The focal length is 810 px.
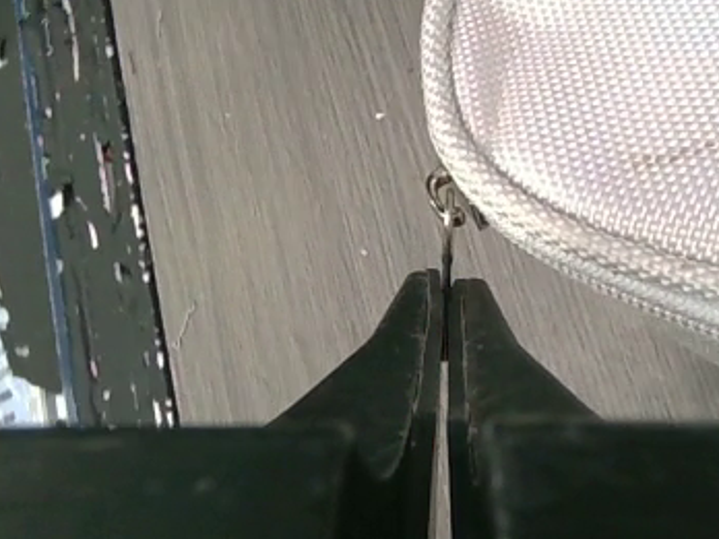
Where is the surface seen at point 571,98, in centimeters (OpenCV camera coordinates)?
(3.4, -2.7, 12.5)

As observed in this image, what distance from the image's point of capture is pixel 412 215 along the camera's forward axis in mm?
281

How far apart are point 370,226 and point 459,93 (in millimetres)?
165

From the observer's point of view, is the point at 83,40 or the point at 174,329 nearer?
the point at 174,329

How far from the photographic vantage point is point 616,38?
12.6 centimetres

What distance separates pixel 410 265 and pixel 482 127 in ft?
0.515

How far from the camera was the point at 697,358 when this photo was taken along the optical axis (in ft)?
0.720

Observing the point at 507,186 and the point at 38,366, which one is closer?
the point at 507,186

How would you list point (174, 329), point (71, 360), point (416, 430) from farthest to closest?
point (71, 360)
point (174, 329)
point (416, 430)

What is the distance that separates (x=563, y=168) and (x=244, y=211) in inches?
8.75

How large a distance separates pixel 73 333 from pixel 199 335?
8.0cm

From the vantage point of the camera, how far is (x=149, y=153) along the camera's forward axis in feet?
1.207

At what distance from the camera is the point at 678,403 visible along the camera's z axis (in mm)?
222

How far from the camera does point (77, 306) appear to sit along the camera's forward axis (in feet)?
1.271

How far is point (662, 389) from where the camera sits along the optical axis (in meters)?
0.225

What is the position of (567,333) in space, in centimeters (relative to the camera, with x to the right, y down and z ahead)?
(6.3, 1.9, 24.4)

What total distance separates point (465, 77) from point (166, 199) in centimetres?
25.2

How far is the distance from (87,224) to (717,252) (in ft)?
1.077

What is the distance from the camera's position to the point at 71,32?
16.15 inches

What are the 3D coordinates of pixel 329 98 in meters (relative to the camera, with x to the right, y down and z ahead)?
(-0.011, -0.065, 0.307)

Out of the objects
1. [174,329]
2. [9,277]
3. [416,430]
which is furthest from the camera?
[9,277]

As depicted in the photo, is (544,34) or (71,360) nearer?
(544,34)

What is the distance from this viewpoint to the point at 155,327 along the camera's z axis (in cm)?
35.7
